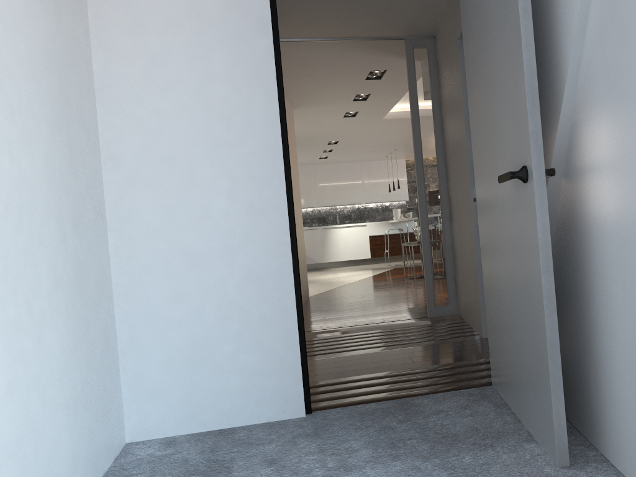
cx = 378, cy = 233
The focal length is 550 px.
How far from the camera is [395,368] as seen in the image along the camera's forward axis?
3.20 m

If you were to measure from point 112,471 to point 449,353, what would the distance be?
204 cm

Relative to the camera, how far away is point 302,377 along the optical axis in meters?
2.48

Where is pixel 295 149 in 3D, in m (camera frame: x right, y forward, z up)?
(-1.08, 7.11, 1.08)

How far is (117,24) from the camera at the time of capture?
2.35m

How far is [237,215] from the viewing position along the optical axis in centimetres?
244

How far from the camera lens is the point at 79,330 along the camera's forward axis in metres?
1.90

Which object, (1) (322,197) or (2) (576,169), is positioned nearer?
(2) (576,169)

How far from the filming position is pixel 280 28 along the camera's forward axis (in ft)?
14.5

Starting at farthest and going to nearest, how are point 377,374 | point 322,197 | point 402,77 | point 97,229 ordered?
point 322,197, point 402,77, point 377,374, point 97,229

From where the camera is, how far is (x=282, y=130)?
250 cm

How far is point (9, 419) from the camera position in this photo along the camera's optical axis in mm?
1372

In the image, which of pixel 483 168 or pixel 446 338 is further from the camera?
pixel 446 338

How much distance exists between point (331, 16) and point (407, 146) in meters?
7.33

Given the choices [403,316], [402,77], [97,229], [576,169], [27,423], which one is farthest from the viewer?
[402,77]

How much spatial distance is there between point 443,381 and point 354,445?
2.88ft

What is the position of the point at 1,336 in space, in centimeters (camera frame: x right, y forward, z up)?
(-95, 137, -26)

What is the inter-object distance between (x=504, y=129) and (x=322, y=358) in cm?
215

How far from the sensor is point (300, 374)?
2.48m

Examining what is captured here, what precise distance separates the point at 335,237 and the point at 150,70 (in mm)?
10502

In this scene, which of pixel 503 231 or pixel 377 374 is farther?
pixel 377 374

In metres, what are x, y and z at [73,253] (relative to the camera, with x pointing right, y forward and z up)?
(-1.07, 1.91, -0.07)

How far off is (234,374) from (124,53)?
58.1 inches
